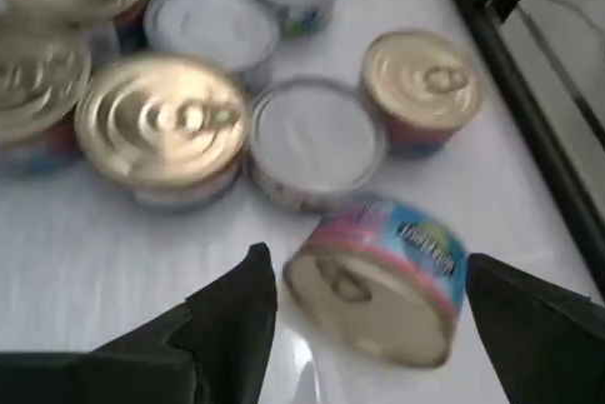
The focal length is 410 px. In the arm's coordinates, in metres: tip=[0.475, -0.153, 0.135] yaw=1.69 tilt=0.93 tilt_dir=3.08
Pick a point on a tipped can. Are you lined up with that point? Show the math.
Tipped can: pixel (379, 275)
Going straight down, the gripper lands at: (301, 353)
Gap right in the image ≈ 0.018 m
Gap up in the image ≈ 0.017 m
Image right, in the arm's axes = (cos(yaw), sin(yaw)) = (cos(1.69), sin(1.69)) = (-0.119, 0.993)
Image up, in the arm's axes = (-sin(yaw), cos(yaw)) = (-0.993, -0.119)
Move = gap right * image right + gap up * image up = 0.018 * (-0.119, 0.993) + 0.017 * (-0.993, -0.119) = (-0.019, 0.016) m
Goal = tip + move = (0.475, -0.153) + (-0.019, 0.016) = (0.456, -0.137) m
Distance to move = sqrt((-0.019)^2 + 0.016^2) = 0.025 m
Lined up (within 0.02 m)? 0.025 >= 0.02, so no
